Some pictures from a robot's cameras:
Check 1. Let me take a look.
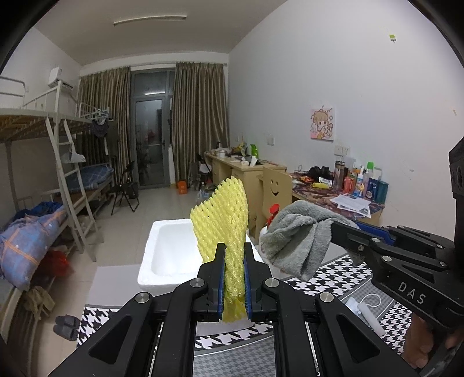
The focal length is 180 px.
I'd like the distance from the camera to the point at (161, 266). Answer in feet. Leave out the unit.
0.9

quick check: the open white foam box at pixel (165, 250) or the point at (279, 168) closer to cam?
open white foam box at pixel (165, 250)

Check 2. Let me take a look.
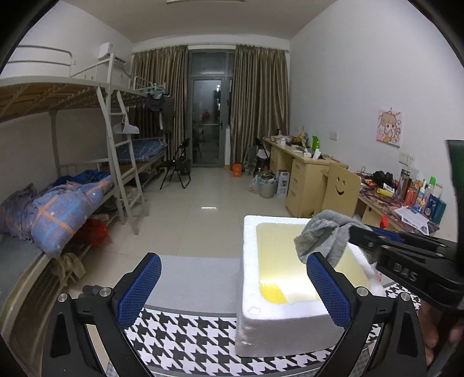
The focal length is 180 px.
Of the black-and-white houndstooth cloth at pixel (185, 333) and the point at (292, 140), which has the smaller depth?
black-and-white houndstooth cloth at pixel (185, 333)

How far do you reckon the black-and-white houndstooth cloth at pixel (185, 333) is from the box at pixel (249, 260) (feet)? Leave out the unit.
0.6

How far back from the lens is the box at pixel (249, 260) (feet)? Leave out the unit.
0.6

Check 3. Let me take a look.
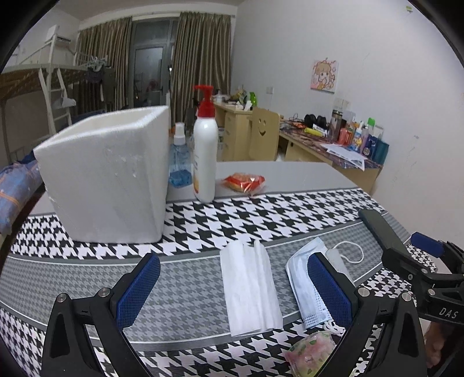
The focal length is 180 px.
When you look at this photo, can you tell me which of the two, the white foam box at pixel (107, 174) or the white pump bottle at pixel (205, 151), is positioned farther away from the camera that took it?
white pump bottle

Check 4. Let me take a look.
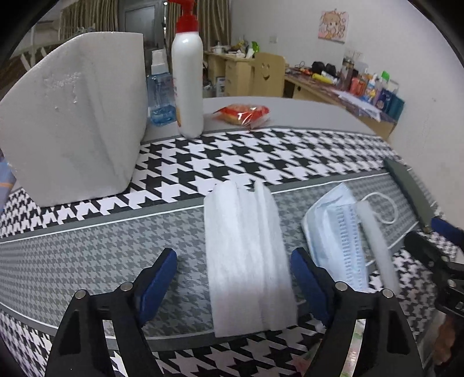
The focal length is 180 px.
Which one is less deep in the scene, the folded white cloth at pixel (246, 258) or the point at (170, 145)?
folded white cloth at pixel (246, 258)

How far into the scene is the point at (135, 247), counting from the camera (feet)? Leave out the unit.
0.4

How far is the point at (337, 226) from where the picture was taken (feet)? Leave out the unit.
0.4

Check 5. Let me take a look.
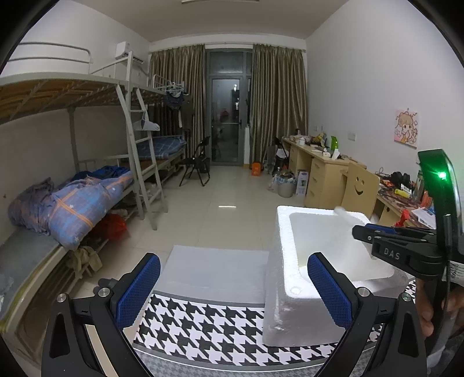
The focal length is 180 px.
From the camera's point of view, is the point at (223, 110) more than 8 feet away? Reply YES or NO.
YES

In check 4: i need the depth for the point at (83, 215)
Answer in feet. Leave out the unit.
0.5

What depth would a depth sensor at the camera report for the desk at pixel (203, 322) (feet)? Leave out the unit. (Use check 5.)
0.8

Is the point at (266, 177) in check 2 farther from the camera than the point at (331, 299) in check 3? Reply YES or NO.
YES

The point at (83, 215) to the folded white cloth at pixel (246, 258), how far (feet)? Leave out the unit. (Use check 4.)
0.6

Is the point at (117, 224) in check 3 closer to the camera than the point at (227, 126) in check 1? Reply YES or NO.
YES

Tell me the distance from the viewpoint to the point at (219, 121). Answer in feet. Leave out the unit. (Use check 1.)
11.6

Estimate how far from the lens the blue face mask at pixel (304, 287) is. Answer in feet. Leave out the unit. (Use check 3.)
0.6

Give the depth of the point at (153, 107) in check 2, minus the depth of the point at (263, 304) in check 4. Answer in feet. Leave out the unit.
6.9

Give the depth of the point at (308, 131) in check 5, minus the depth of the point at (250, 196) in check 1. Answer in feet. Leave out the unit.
4.1

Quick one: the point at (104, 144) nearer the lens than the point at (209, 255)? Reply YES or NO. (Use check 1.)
NO

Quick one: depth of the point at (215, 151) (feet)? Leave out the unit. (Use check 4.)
0.7

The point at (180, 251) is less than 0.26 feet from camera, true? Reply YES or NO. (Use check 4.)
NO

